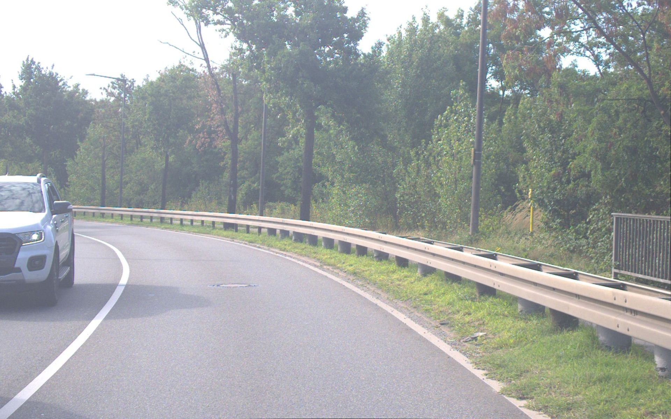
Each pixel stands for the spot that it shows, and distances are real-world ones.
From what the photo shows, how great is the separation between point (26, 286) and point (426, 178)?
103ft

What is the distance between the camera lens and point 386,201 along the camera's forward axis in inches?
1727

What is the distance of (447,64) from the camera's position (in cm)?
4554

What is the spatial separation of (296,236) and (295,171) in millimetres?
38660

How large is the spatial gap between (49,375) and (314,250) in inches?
687

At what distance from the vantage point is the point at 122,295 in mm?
17839

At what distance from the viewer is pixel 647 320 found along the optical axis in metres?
8.24

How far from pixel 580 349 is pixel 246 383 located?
274 cm

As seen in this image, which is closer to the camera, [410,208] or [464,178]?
[464,178]

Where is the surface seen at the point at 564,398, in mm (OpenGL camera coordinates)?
(1603, -1335, -8302)

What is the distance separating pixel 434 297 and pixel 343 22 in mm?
18288

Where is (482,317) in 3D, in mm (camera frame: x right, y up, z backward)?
(1592, -1193, -12828)

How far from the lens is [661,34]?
71.5ft

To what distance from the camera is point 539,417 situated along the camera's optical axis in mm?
8044

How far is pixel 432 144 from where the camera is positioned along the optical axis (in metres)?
45.0

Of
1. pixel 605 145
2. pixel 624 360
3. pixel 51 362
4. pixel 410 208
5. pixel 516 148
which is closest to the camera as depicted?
pixel 624 360

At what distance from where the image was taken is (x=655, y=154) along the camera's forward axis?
2079cm

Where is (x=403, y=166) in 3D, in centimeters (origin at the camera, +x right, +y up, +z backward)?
(263, 145, -4479)

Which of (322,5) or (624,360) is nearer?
(624,360)

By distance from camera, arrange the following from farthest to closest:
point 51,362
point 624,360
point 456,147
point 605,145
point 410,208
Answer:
1. point 410,208
2. point 456,147
3. point 605,145
4. point 51,362
5. point 624,360

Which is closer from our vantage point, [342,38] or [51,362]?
[51,362]

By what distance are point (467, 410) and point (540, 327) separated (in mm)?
3521

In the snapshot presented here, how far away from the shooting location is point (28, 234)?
1571 cm
